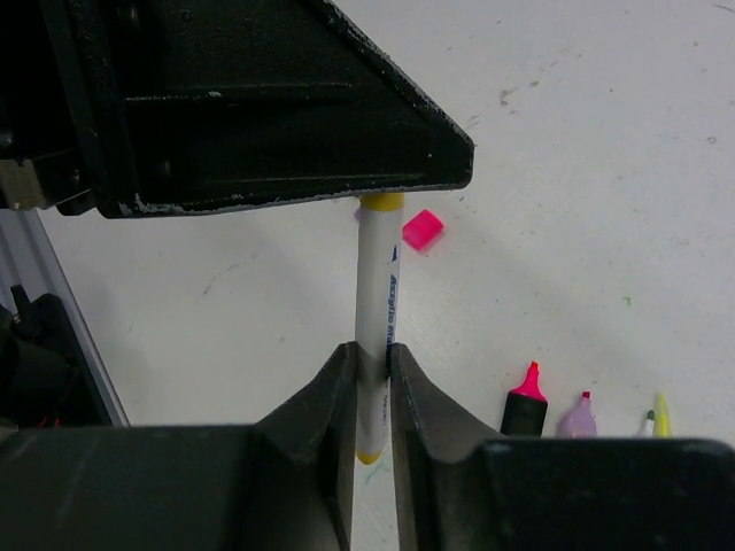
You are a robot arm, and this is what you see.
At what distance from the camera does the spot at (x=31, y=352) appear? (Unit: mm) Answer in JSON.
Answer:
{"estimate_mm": 364}
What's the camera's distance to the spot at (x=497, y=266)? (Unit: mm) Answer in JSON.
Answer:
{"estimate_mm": 372}
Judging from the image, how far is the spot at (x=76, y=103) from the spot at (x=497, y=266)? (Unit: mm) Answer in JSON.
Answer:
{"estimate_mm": 330}
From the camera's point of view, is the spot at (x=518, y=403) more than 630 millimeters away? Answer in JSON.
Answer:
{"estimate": false}
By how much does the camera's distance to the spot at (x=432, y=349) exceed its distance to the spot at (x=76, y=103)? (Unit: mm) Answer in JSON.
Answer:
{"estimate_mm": 273}
